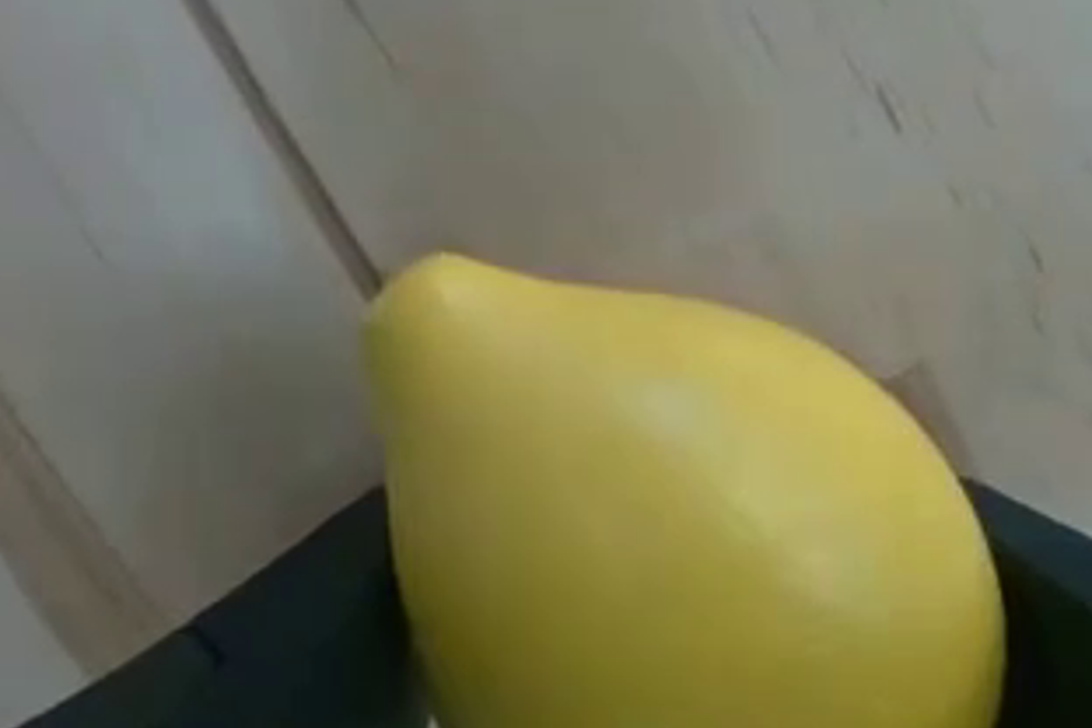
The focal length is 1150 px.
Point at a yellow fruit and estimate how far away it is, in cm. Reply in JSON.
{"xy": [698, 582], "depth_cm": 7.5}
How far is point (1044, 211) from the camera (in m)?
0.111
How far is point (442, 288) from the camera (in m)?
0.087
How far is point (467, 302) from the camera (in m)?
0.086
